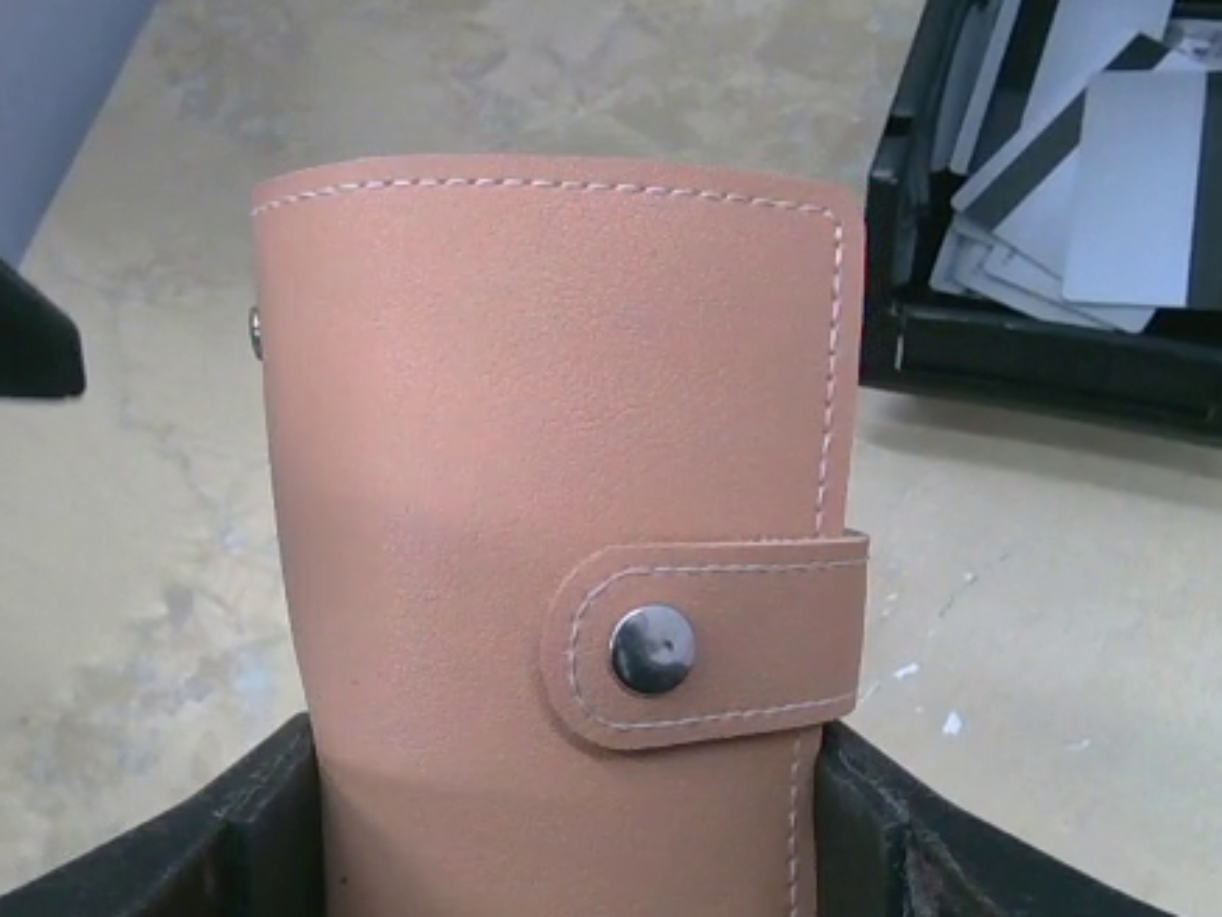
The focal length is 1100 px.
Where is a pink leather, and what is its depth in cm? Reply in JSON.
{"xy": [557, 378], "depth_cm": 11.4}
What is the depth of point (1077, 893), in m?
0.088
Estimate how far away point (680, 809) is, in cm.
12.0
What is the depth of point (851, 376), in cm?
12.4
